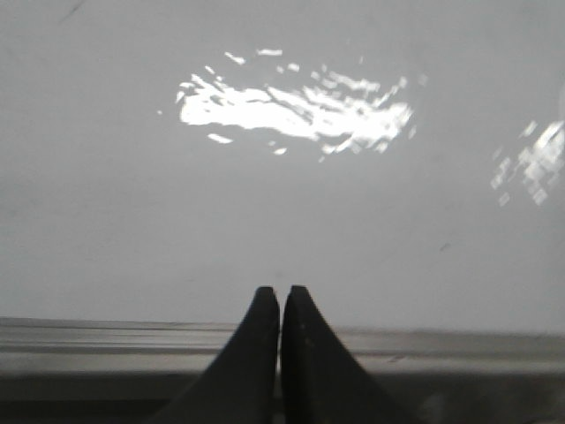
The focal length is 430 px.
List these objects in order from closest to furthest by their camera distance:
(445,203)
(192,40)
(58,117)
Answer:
(58,117) < (192,40) < (445,203)

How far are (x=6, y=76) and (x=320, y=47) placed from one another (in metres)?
0.126

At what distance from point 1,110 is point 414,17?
0.185m

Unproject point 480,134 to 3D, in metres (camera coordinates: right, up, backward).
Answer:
(0.097, 0.029, -0.215)

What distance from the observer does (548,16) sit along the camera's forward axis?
0.810 feet

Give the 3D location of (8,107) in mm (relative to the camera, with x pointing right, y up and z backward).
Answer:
(-98, 31, -156)

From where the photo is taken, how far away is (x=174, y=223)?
6.50 inches

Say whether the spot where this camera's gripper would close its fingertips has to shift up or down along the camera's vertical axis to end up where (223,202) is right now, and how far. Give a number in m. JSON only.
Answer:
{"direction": "up", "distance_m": 0.030}

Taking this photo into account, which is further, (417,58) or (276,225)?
(417,58)

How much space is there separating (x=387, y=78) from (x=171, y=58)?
0.099 metres

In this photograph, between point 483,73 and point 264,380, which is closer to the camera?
point 264,380

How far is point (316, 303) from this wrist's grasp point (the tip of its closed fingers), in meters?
0.062

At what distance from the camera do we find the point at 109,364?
0.150m

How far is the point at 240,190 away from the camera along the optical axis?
6.85 inches

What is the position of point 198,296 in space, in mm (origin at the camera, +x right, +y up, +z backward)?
(-31, -38, -162)

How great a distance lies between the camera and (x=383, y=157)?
0.197m

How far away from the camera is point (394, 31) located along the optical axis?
212 mm

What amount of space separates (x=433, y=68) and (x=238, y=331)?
17.6 centimetres

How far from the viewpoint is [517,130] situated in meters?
0.223

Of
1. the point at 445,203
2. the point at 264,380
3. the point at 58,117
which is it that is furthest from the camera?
the point at 445,203

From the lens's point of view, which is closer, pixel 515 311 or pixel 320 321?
pixel 320 321

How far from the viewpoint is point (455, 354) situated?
0.187m

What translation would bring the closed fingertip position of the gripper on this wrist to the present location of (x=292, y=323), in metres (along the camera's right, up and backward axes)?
(0.002, 0.006, 0.024)

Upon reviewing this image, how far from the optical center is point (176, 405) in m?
0.064

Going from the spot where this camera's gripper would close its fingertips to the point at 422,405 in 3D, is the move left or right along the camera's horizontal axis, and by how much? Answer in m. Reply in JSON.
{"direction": "right", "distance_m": 0.057}

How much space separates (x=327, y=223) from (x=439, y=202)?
57mm

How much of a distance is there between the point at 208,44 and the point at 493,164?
0.480 feet
